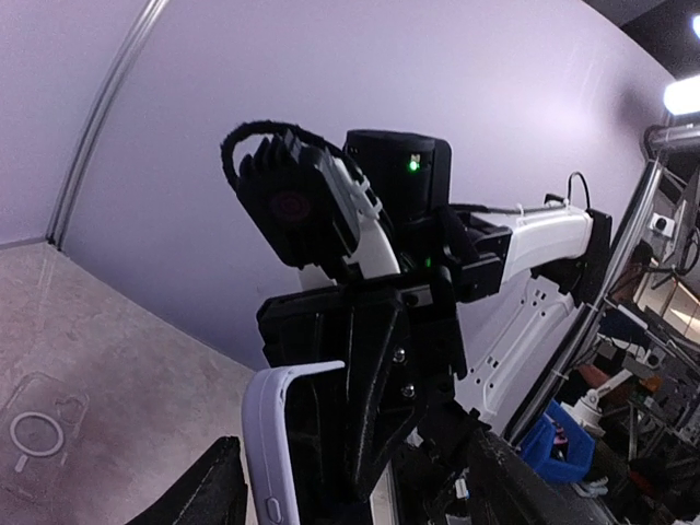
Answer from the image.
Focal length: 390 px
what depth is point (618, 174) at It's about 630mm away.
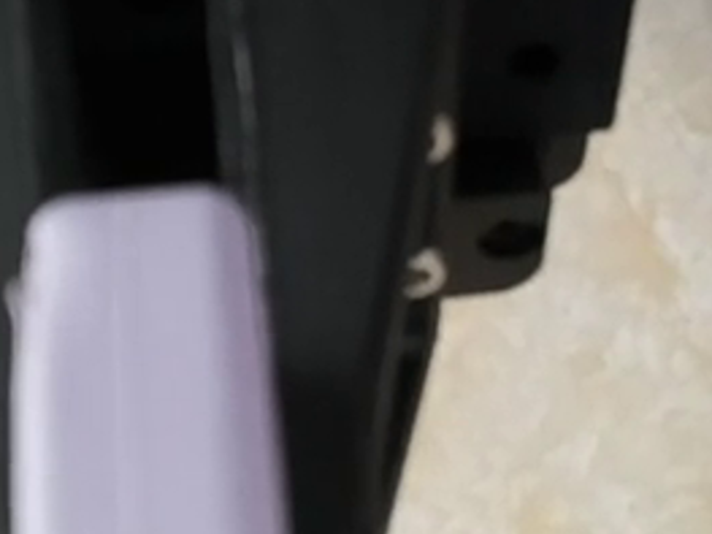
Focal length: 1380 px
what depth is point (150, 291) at It's about 69mm away.
